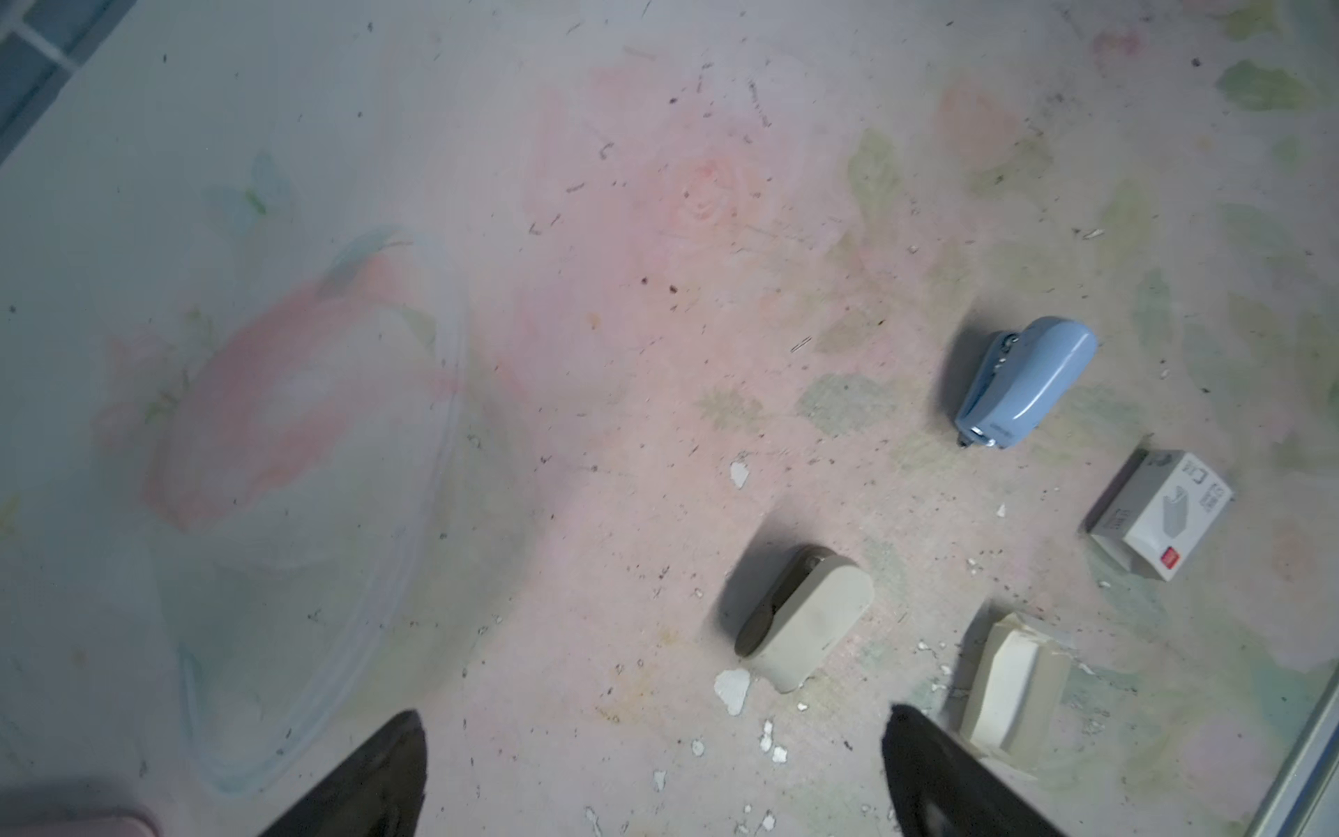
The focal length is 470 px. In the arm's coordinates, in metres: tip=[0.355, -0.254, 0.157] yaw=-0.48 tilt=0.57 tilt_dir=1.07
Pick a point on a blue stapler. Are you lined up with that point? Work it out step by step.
Blue stapler: at (1026, 384)
Spot straight below the gripper: (643, 595)
Offset right in the picture ≈ 0.174 m
Offset up in the picture ≈ 0.092 m
Picture right, in the arm's axes = (cos(yaw), sin(yaw)) = (cos(-0.48), sin(-0.48)) = (0.887, -0.462)
Picture up, in the arm's axes = (-sin(yaw), cos(yaw)) = (0.462, 0.887)
Move = offset right × picture right + offset up × picture up = 0.174 × (0.887, -0.462) + 0.092 × (0.462, 0.887) = (0.197, 0.001) m
New position = tip + move = (0.355, -0.254) + (0.197, 0.001) = (0.552, -0.253) m
Distance to move = √(0.197² + 0.001²) = 0.197 m
Lined up (within 0.02 m)? 0.197 ≥ 0.02, so no
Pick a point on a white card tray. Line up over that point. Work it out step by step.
White card tray: at (1010, 689)
Spot straight below the gripper: (643, 595)
Offset right in the picture ≈ 0.183 m
Offset up in the picture ≈ -0.044 m
Picture right, in the arm's axes = (cos(yaw), sin(yaw)) = (cos(-0.48), sin(-0.48)) = (0.887, -0.462)
Picture up, in the arm's axes = (-sin(yaw), cos(yaw)) = (0.462, 0.887)
Move = offset right × picture right + offset up × picture up = 0.183 × (0.887, -0.462) + (-0.044) × (0.462, 0.887) = (0.142, -0.124) m
New position = tip + move = (0.355, -0.254) + (0.142, -0.124) = (0.497, -0.378) m
Distance to move = √(0.142² + (-0.124)²) = 0.189 m
Lined up before the move (within 0.02 m)? 0.189 ≥ 0.02, so no
